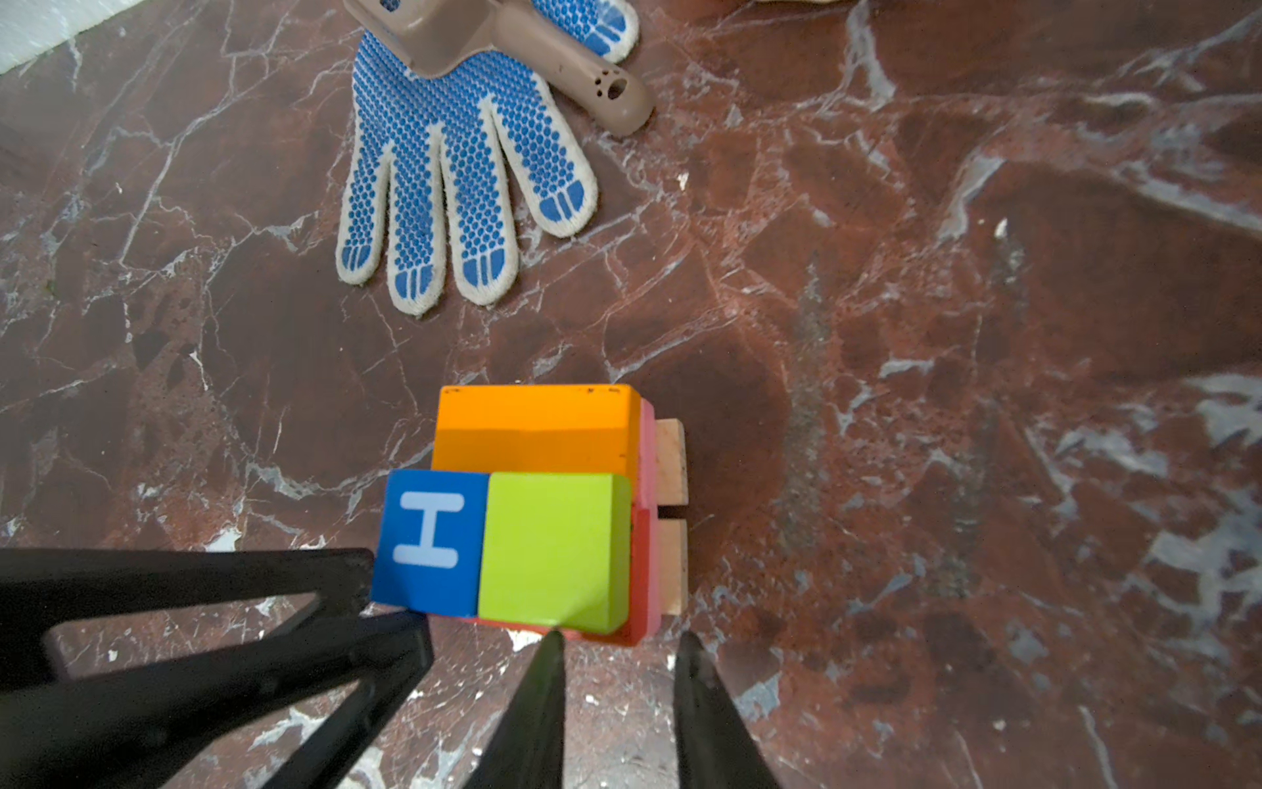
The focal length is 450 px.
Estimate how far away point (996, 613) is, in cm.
11.8
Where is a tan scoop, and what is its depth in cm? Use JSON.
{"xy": [431, 31], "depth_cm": 19.8}
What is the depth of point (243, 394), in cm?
22.0
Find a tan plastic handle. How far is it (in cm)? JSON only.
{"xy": [611, 91], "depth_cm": 17.6}
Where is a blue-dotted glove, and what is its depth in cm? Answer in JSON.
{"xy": [449, 121], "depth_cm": 20.7}
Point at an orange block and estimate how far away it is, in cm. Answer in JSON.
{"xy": [506, 429], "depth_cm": 12.3}
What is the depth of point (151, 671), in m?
0.070
